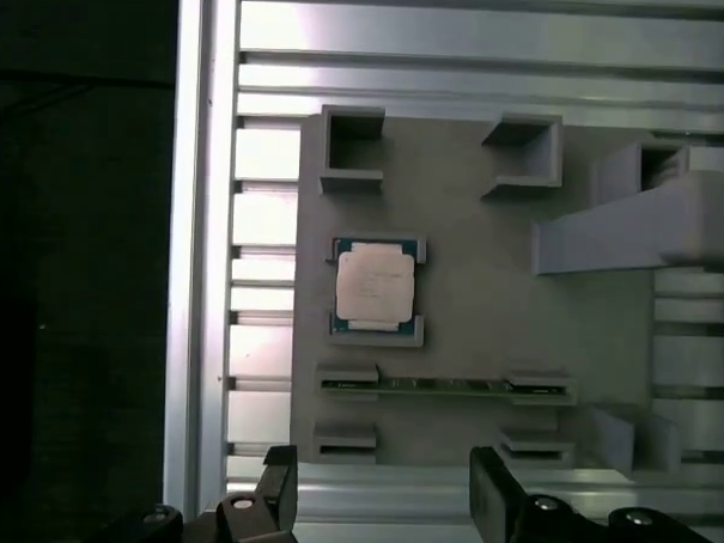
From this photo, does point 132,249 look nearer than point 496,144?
No

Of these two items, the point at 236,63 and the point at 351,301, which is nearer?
the point at 351,301

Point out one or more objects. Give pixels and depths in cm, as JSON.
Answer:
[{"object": "table", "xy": [267, 152], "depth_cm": 29.0}]

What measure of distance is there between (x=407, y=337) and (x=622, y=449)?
0.424 feet

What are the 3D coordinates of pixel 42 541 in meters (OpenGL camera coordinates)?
(-0.750, -0.633, -1.083)

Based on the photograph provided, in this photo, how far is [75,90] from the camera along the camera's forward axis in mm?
1051

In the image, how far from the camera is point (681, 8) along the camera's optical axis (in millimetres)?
301

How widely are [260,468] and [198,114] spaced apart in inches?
8.58

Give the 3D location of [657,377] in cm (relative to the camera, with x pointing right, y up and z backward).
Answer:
(18.3, -6.6, -29.4)

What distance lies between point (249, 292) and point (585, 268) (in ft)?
0.609

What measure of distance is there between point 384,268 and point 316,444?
0.339ft

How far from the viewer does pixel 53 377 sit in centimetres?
109.4

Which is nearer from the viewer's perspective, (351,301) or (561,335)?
(351,301)

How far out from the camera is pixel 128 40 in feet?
3.690

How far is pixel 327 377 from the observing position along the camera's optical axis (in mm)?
256

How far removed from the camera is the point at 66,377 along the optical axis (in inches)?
43.11

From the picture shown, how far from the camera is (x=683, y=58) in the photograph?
30.0 cm

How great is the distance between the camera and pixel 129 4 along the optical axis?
3.697 feet
